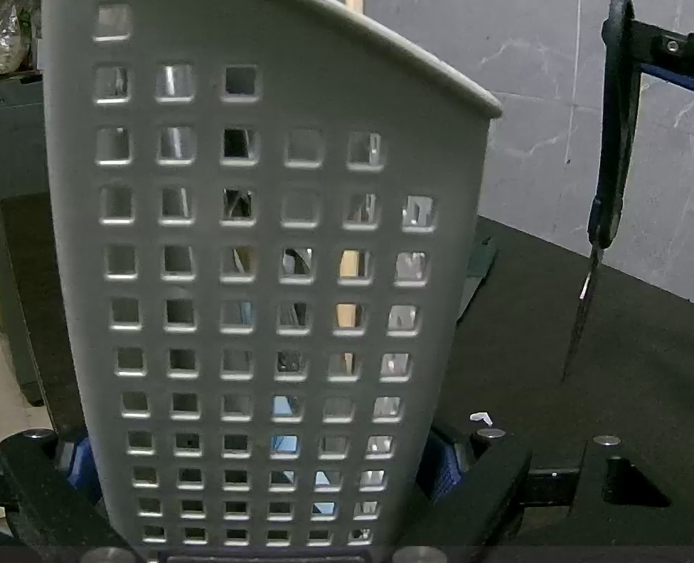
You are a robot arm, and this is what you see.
Operator: From where this photo was taken, how far away is point (178,8)? Use mm.
Robot: Point (178,8) sits about 64 mm away.
Operator: what depth is point (542,348) at
Use mm.
Robot: 322 mm from the camera.
Operator: what depth is point (121,228) at
Use mm.
Robot: The camera is 76 mm from point (121,228).
Operator: camera to point (17,45) distance pls
Use mm.
Robot: I'd say 1586 mm.
Operator: How far away does point (89,233) sit from the point where this was shot? Use mm.
Robot: The camera is 75 mm from point (89,233).
Operator: Is the camera more than 200 mm away from point (247,285)?
Robot: No
Operator: How much distance lies between point (121,228) and point (178,8), point to point? Use mm.
Robot: Estimated: 34 mm.
Operator: What's the depth of point (220,27) in this frame? Use mm.
Robot: It's 67 mm away.
